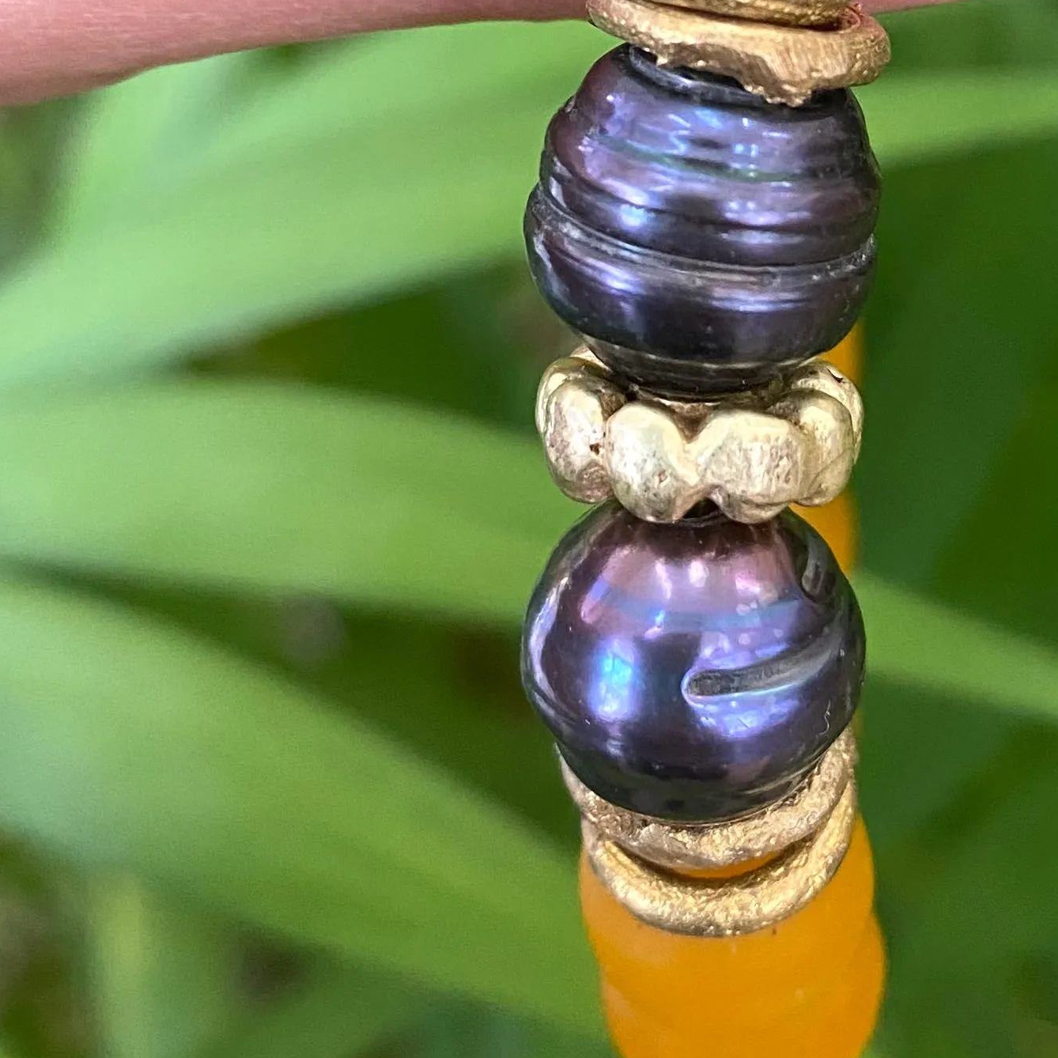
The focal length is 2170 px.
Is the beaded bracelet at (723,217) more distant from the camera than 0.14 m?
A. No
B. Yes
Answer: A
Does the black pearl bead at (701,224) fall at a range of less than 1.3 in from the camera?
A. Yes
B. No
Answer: B
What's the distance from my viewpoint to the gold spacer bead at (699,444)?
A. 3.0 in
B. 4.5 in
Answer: A
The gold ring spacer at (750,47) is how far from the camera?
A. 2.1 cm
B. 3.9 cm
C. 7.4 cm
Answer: C
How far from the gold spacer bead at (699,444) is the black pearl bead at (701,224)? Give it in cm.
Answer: 0.8 cm
